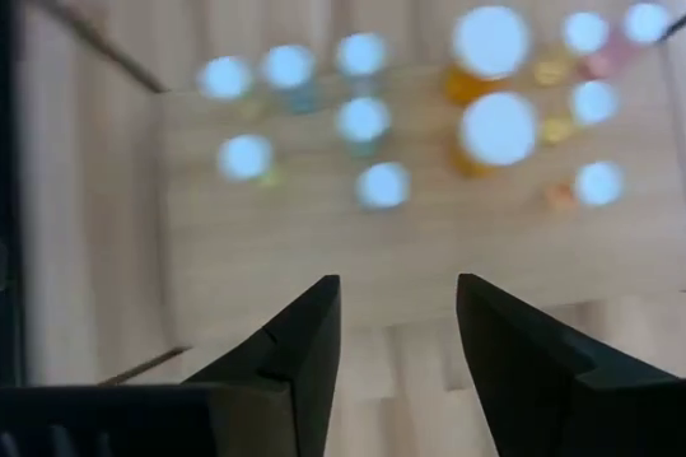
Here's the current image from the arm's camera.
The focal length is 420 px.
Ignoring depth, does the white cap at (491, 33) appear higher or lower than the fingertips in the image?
higher
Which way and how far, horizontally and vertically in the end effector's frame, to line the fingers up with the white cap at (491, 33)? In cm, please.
right: 6.5, up: 7.8
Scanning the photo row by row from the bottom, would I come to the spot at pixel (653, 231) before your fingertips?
no
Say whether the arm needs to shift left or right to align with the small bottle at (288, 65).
left
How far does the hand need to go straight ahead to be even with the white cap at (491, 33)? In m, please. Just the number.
0.184
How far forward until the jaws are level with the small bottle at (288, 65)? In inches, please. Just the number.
7.1
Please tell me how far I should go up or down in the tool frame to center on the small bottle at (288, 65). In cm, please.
up: 5.9
